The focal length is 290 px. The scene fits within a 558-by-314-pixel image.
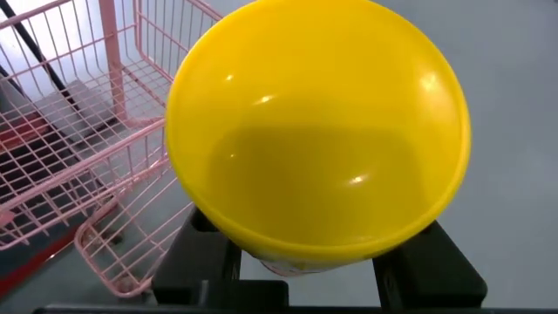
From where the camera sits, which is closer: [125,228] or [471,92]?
[125,228]

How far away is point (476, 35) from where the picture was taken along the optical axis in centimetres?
212.7

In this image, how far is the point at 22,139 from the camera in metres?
0.649

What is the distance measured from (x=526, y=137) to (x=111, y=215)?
2.118 metres

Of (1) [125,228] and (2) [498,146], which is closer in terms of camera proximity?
(1) [125,228]

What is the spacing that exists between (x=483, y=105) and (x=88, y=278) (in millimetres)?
2131

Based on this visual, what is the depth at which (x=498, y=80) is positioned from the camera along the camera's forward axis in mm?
1889

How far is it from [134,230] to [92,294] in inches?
8.40

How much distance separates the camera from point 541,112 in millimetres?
1789

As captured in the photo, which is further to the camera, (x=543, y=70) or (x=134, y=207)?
(x=543, y=70)

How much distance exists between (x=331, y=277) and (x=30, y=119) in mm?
1000

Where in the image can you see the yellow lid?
[318,131]

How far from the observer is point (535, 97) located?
6.114 feet

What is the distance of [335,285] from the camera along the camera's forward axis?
40.82 inches

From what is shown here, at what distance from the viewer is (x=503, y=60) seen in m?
2.023

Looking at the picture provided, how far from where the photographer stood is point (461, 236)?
3.966 ft

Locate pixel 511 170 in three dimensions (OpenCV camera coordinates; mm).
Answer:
(1177, 45, 1450)

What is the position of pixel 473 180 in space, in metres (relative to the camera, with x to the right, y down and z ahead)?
(0.940, 0.094, 1.379)
